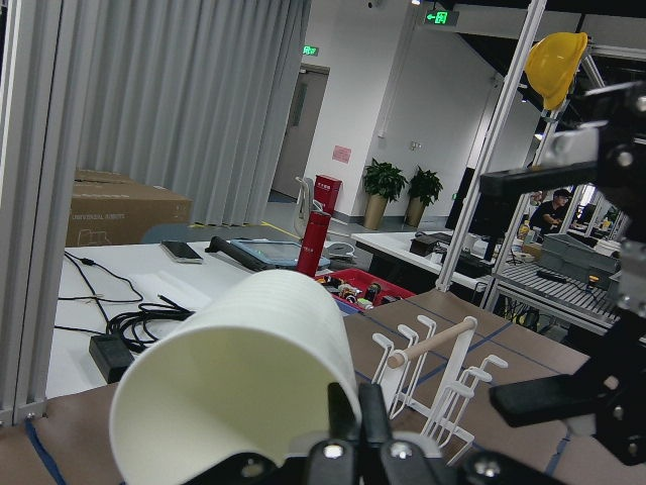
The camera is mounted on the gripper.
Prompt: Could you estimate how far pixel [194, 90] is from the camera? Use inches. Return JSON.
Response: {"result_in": 155.0}

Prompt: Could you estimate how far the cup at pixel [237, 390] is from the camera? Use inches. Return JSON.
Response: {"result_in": 8.0}

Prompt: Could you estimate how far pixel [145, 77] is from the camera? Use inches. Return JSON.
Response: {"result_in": 141.2}

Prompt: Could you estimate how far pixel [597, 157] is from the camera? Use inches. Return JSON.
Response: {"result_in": 7.0}

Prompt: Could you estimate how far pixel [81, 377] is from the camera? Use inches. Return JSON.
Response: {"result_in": 28.5}

